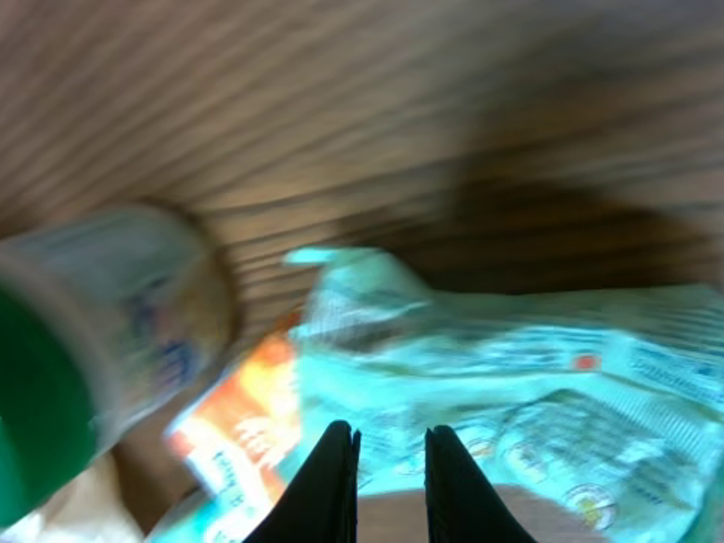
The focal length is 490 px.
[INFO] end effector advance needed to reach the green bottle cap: 0.8 cm
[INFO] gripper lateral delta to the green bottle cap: left by 8.5 cm
